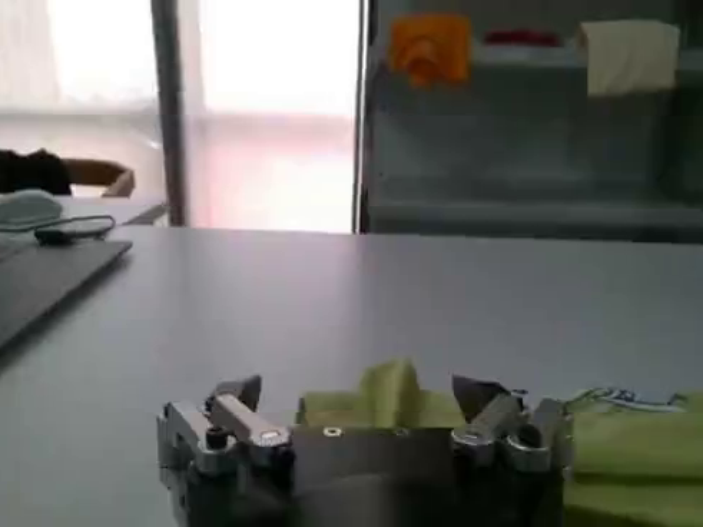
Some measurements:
farthest of pixel (384, 328) and pixel (68, 123)	pixel (68, 123)
pixel (141, 181) depth estimate	1.80 meters
pixel (151, 76) distance from lens	1.69 meters
